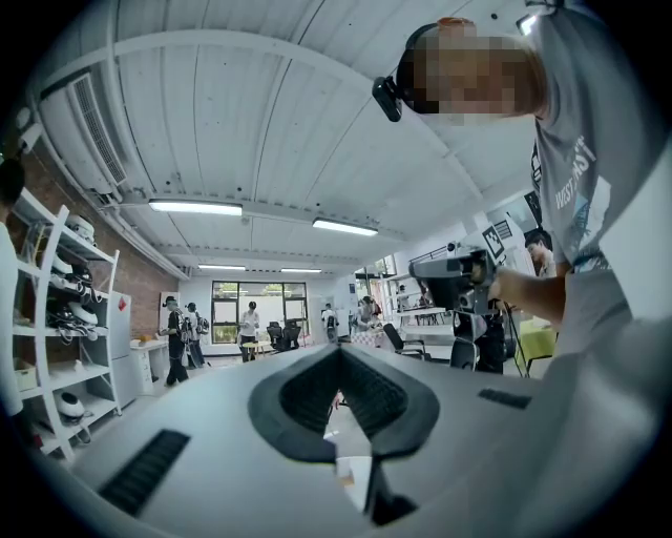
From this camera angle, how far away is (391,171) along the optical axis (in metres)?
1.86

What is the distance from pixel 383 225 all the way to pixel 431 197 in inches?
44.86

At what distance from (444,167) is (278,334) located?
5.03 meters

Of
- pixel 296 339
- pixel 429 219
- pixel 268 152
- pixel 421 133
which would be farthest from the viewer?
pixel 296 339

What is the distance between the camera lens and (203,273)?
4321 millimetres

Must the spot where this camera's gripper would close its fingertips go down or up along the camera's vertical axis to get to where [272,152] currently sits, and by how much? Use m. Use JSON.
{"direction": "up", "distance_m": 1.298}

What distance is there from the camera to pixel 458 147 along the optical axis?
129.0 cm

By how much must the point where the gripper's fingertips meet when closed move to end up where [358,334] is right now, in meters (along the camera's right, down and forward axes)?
(0.403, 1.253, 2.842)

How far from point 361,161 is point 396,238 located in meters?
2.27

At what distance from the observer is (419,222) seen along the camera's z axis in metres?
3.27

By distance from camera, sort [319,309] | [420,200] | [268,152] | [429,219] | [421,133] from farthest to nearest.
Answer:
[319,309] → [429,219] → [420,200] → [268,152] → [421,133]

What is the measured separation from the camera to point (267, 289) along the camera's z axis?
5.16m

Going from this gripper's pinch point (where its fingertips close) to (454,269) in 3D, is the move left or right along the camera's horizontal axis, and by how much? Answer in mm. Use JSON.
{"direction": "right", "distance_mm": 166}

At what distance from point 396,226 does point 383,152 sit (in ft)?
6.62

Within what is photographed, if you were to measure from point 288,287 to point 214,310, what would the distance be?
2668 millimetres

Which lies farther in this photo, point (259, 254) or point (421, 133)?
point (259, 254)

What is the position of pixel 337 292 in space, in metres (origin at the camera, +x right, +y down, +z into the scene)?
(0.000, 0.820, 5.239)

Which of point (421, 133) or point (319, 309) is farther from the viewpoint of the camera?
point (319, 309)

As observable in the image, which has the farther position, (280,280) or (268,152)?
(280,280)

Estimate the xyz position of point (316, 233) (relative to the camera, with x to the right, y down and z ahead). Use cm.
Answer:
(-44.9, -73.7, 331.8)

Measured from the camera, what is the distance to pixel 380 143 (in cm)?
144.4

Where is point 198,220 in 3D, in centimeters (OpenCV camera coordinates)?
(-239.9, -83.3, 216.1)

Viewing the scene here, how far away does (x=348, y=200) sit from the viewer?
2.39 metres

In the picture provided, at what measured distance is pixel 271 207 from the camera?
2187 millimetres

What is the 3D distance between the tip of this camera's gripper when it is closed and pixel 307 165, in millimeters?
2042

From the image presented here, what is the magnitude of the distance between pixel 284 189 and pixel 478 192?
3.05 metres

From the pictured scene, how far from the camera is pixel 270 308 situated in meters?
5.05
